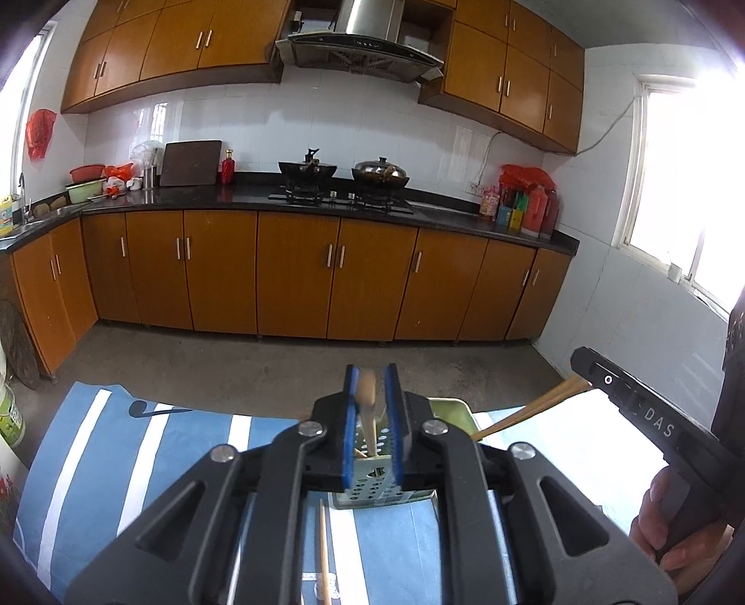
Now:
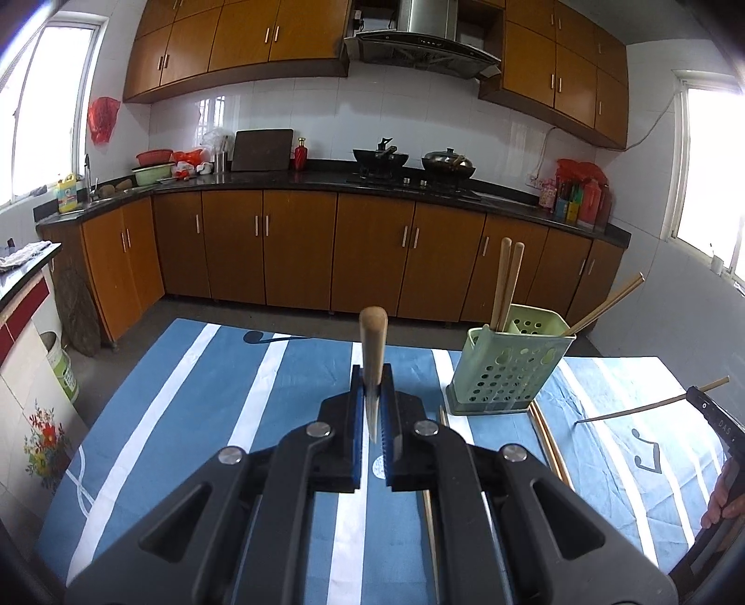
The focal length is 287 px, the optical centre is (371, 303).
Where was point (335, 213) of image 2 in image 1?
[255, 233]
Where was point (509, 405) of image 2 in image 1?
[405, 497]
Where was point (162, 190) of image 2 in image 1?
[90, 211]
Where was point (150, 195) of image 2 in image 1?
[78, 217]
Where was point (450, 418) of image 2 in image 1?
[332, 511]
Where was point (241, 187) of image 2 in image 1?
[163, 207]
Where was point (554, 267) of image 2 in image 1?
[495, 279]
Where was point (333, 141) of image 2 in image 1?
[261, 152]
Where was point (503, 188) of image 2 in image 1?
[441, 197]
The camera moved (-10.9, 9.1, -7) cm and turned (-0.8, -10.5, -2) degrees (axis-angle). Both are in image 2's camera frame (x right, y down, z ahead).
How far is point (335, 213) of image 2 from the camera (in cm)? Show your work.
In image 1: (255, 233)
Lens distortion: too large to triangulate
Estimated depth ≈ 134.3 cm
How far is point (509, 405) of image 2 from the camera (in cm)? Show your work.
In image 1: (405, 497)
Lens distortion: too large to triangulate
Estimated depth ≈ 35.1 cm
